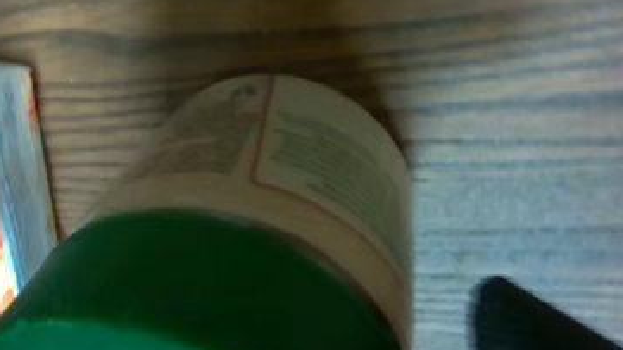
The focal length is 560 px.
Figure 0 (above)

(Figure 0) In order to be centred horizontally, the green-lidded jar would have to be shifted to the right.
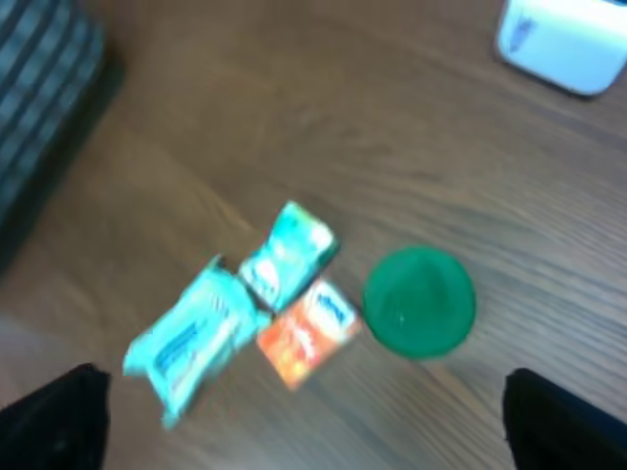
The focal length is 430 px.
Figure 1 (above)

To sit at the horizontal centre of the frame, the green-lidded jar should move left.
